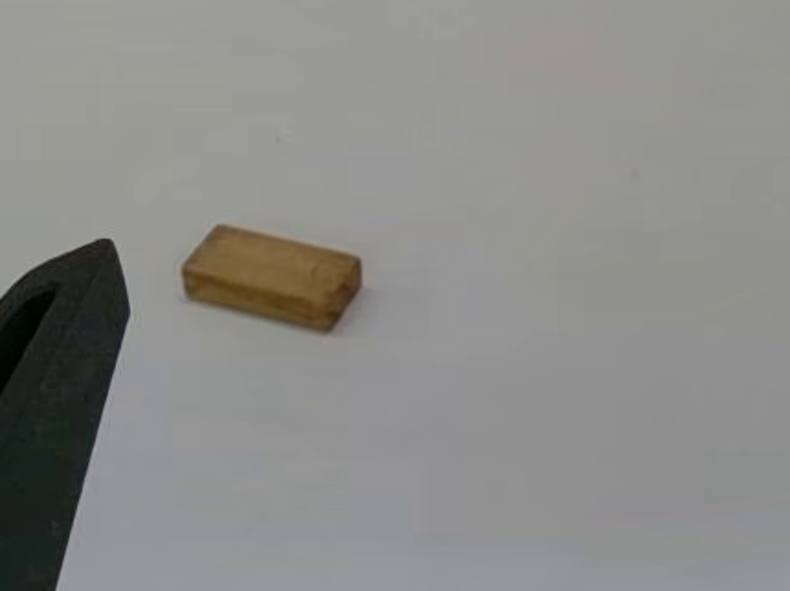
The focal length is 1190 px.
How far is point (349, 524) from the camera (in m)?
0.336
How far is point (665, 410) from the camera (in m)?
0.372
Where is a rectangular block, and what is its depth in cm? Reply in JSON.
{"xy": [291, 281], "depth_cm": 39.8}
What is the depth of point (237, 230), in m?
0.419
